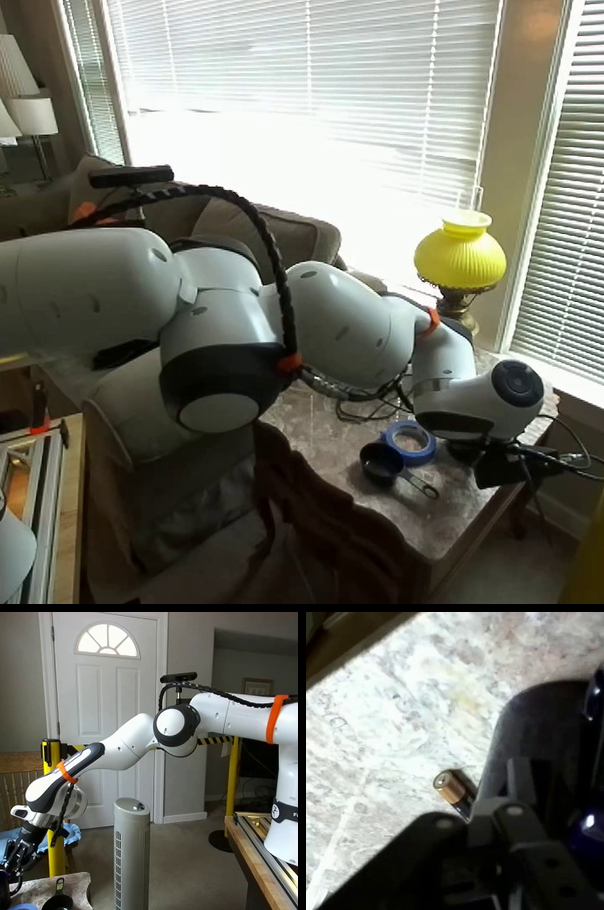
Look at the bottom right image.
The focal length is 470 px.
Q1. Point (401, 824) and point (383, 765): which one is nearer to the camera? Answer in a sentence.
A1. It looks like point (383, 765) is nearer.

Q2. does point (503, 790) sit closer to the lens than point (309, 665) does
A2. yes

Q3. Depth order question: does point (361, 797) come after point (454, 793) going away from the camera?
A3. yes

